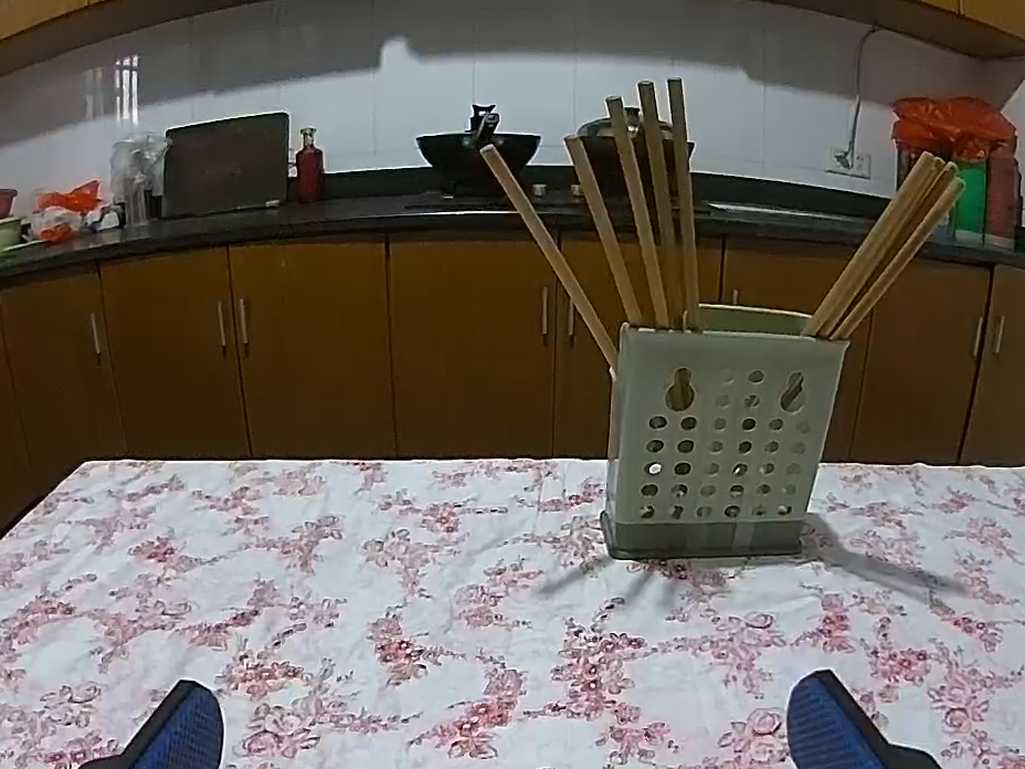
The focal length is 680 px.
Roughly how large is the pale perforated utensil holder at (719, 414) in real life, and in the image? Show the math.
True size ≈ 15.5 cm
Opposite edges: (713, 555), (735, 306)
Apparent size = √((735 - 713)² + (555 - 306)²) = 250 px
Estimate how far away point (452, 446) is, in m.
1.65
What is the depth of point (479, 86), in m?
1.76
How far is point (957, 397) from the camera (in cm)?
156.8
